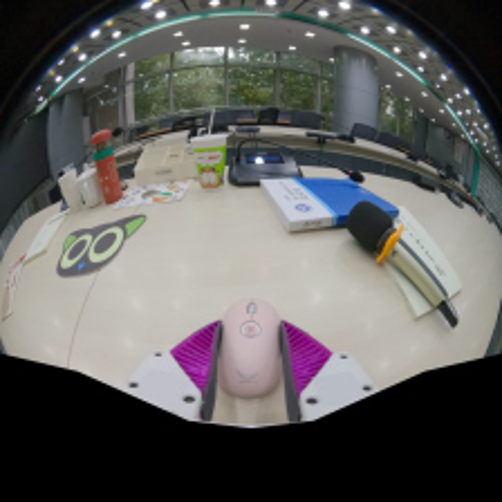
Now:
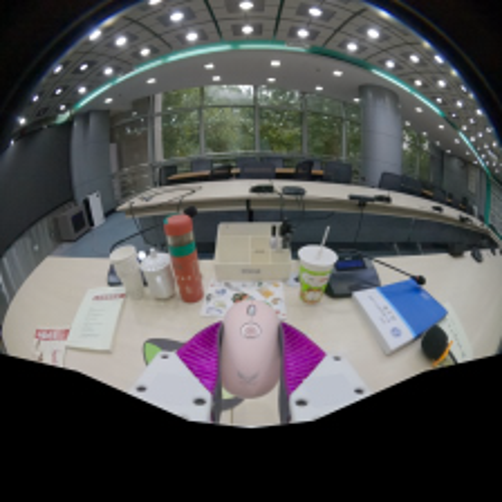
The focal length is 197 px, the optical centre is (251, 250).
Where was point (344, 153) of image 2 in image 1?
[318, 107]
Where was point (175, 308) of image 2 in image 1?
[99, 209]
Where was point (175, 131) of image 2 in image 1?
[149, 96]
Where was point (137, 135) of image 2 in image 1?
[110, 105]
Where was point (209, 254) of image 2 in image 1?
hidden
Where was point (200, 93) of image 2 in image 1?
[170, 57]
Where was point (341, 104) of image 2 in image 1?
[317, 63]
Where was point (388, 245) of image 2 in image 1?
hidden
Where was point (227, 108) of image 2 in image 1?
[199, 69]
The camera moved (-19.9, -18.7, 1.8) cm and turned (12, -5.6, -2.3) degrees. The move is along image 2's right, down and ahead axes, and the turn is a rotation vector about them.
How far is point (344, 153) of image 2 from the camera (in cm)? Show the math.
In image 1: (318, 107)
Lens distortion: too large to triangulate
Depth by eye ≈ 453.4 cm
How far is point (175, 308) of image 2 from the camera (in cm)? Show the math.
In image 1: (99, 209)
Lens distortion: too large to triangulate
Depth by eye ≈ 46.4 cm
